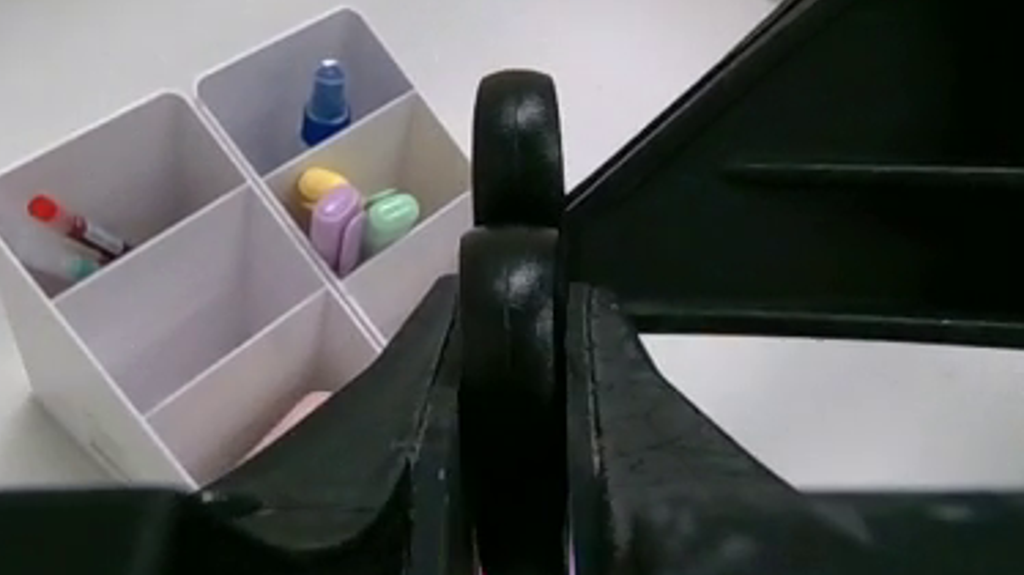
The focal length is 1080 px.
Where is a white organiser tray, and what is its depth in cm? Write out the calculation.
Pixel: (171, 357)
Endpoints: (159, 93), (307, 389)
Size in pixels = √((307 - 159)² + (389 - 93)²) = 331 px
Actual size ≈ 14.3 cm
Depth = focal length · actual size / size in pixels = 1080 · 14.3 / 331 = 46.7 cm
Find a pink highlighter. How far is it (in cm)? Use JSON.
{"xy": [335, 228], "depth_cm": 44.5}
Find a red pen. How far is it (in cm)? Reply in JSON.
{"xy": [42, 206], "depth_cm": 40.0}
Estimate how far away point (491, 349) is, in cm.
10.9
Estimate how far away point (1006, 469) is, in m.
0.576
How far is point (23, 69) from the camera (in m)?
0.617
